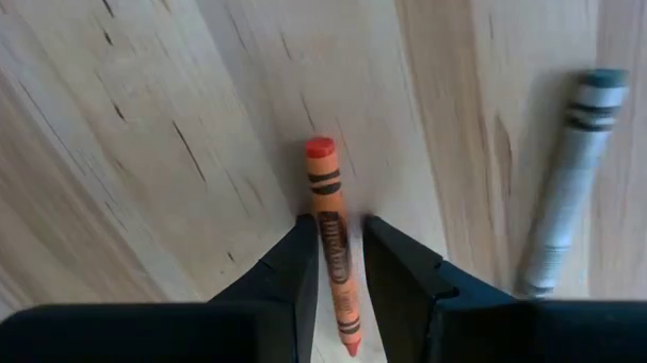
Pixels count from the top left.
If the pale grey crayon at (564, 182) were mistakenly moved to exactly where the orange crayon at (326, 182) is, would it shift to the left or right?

left

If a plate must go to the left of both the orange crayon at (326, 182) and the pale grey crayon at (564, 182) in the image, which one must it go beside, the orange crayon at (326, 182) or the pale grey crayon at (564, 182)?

the orange crayon

